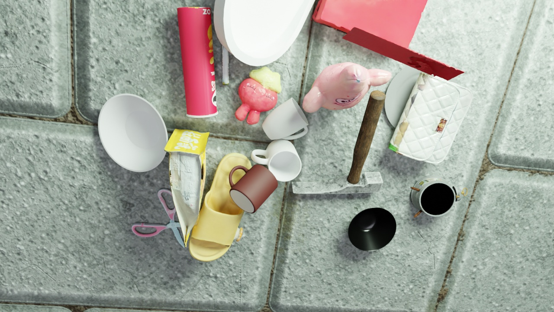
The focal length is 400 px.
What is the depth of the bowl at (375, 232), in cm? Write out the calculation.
Edge pixels: (348, 228), (396, 228)
Real size across the view ≈ 12.4 cm
Size in pixels = 396 − 348 = 48 px
Distance from the camera = focal length × real size ÷ size in pixels = 400 × 12.4 ÷ 48 = 103.3 cm
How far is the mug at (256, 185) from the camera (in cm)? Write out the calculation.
Edge pixels: (229, 184), (278, 184)
Real size across the view ≈ 10.7 cm
Size in pixels = 278 − 229 = 49 px
Distance from the camera = focal length × real size ÷ size in pixels = 400 × 10.7 ÷ 49 = 87.3 cm
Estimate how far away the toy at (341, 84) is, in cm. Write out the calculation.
Edge pixels: (310, 89), (390, 79)
Real size across the view ≈ 16.3 cm
Size in pixels = √((390 − 310)² + (89 − 79)²) = 81 px
Distance from the camera = focal length × real size ÷ size in pixels = 400 × 16.3 ÷ 81 = 80.5 cm
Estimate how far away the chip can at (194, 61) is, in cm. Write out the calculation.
Edge pixels: (193, 6), (200, 117)
Real size across the view ≈ 23.4 cm
Size in pixels = √((200 − 193)² + (117 − 6)²) = 111 px
Distance from the camera = focal length × real size ÷ size in pixels = 400 × 23.4 ÷ 111 = 84.3 cm
